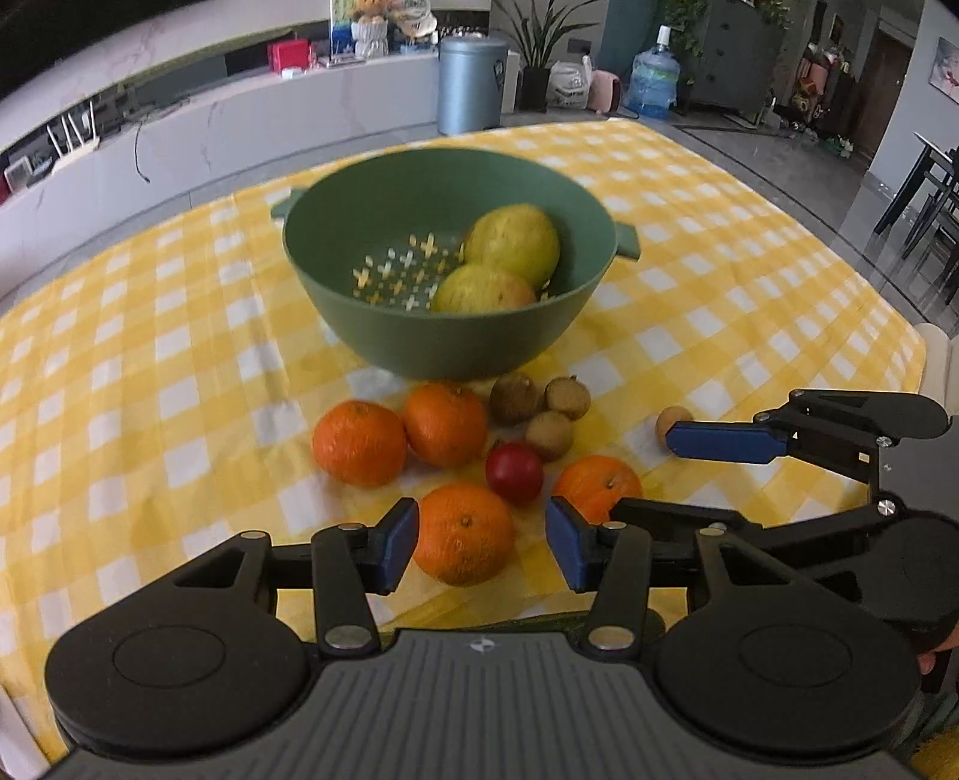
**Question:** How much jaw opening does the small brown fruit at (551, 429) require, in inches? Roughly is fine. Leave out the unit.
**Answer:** 1

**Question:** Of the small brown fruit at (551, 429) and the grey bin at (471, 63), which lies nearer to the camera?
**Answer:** small brown fruit

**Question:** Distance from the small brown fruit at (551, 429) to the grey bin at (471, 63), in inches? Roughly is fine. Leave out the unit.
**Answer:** 61

